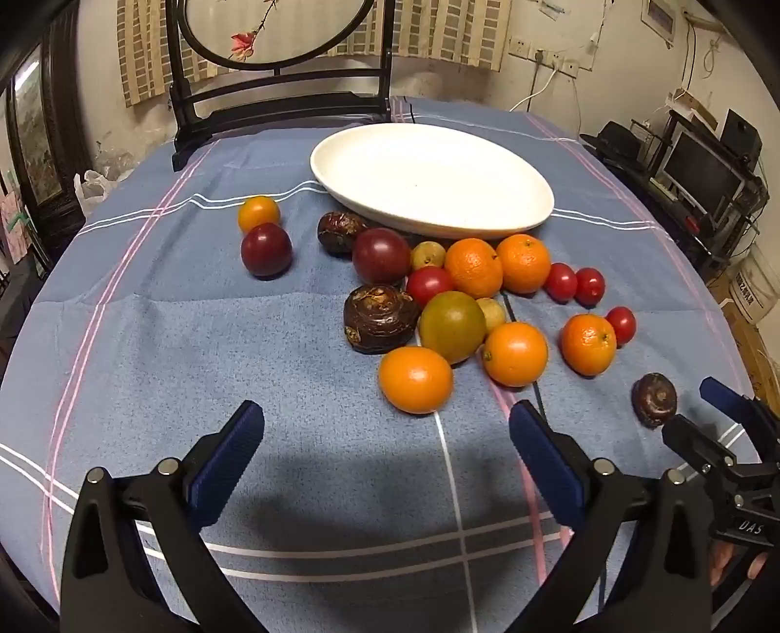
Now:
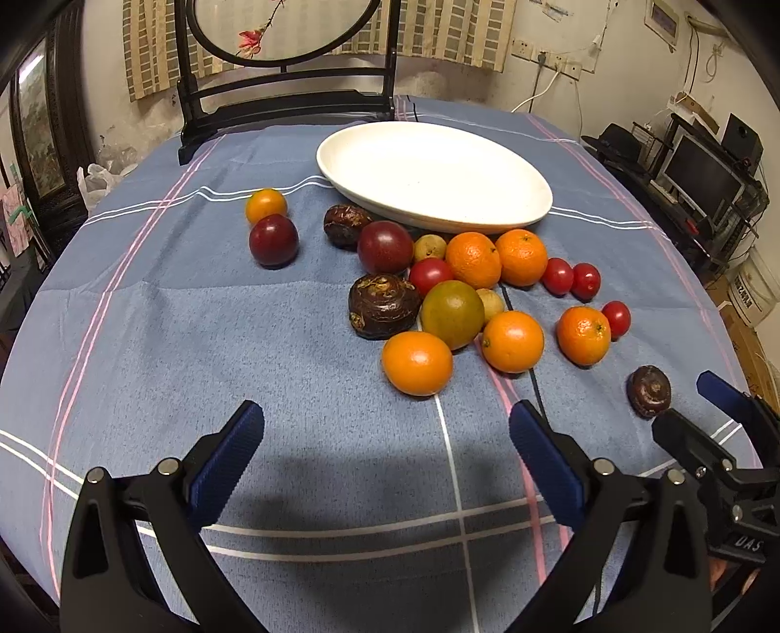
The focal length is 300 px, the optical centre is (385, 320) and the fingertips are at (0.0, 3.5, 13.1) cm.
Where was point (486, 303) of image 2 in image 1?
[487, 314]
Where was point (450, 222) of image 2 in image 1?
[449, 228]
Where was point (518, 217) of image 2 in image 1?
[520, 221]
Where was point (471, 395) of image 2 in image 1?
[472, 410]
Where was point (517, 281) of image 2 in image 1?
[519, 288]
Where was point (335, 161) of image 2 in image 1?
[329, 166]
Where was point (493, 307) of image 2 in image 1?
[494, 318]
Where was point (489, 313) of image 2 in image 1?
[490, 325]
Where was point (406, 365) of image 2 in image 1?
[404, 382]
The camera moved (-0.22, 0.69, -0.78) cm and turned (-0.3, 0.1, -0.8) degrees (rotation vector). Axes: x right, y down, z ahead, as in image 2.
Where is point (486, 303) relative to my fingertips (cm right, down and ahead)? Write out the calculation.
Match in image 1: (487, 314)
Lens distortion: small
Without the rotation = (487, 314) rotated by (0.3, -0.1, 0.8) degrees = (487, 314)
Shift in y = 314 - 303 = 11 px
Pixels from centre = 314 - 320 = -6 px
Depth = (focal length * move down - pixels from centre * move ahead) / shift = (300 * 0.69 - (-6) * (-0.78)) / 11 = (207 - 4.68) / 11 = 202.32 / 11 = 18.4 cm
Right of the camera: about 6.4 cm
Down from the camera: about -1.1 cm
From the fingertips = (right, down, depth) - fingertips = (6.4, -1.1, 18.4) - (0.0, 3.5, 13.1) = (6.4, -4.6, 5.3) cm
Between the fingers? no
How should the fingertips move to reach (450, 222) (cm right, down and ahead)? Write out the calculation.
Match in image 1: (449, 228)
Lens distortion: small
Without the rotation = (449, 228) rotated by (0.3, -0.1, 0.8) degrees = (450, 227)
Shift in y = 227 - 222 = 5 px, too small to triangulate
Depth: about 21.0 cm
Right of the camera: about 4.8 cm
Down from the camera: about -7.2 cm
From the fingertips = (right, down, depth) - fingertips = (4.8, -7.2, 21.0) - (0.0, 3.5, 13.1) = (4.8, -10.7, 7.9) cm
Between the fingers? no
